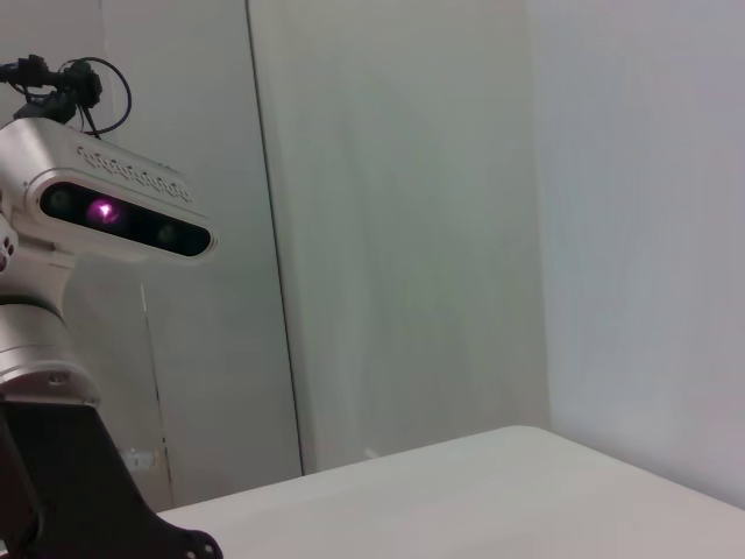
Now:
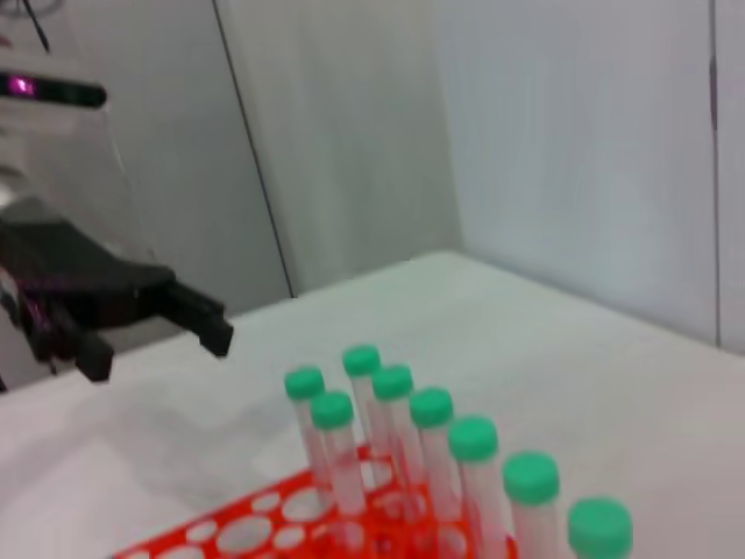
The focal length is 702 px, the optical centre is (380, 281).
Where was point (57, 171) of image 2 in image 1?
[73, 309]
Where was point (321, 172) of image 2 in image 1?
[359, 333]
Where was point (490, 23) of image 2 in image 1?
[624, 164]
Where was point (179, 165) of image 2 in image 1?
[204, 315]
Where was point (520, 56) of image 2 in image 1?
[667, 201]
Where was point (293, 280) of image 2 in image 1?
[309, 451]
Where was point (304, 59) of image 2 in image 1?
[355, 215]
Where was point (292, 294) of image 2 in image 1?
[305, 467]
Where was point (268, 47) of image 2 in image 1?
[317, 201]
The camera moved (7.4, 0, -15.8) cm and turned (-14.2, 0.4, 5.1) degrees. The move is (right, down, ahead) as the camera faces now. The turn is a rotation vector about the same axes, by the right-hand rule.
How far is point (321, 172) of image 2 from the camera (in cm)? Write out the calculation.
In image 1: (359, 333)
Lens distortion: small
Without the rotation = (359, 333) rotated by (14.2, -0.4, -5.1) degrees = (351, 160)
Disparity in x = 351 - 321 = 30 px
Pixels from centre = 351 - 380 = -29 px
Depth = (focal length * move right - pixels from centre * move ahead) / disparity = (702 * 7.4 - (-29) * (-15.8)) / 30 = (5194.8 - 458.2) / 30 = 4736.6 / 30 = 157.9 cm
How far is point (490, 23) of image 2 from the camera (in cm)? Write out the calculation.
In image 1: (624, 164)
Lens distortion: small
Without the rotation = (624, 164) rotated by (14.2, -0.4, -5.1) degrees = (618, -49)
Disparity in x = 618 - 490 = 128 px
Pixels from centre = 618 - 380 = 238 px
Depth = (focal length * move right - pixels from centre * move ahead) / disparity = (702 * 7.4 - 238 * (-15.8)) / 128 = (5194.8 - (-3760.4)) / 128 = 8955.2 / 128 = 70.0 cm
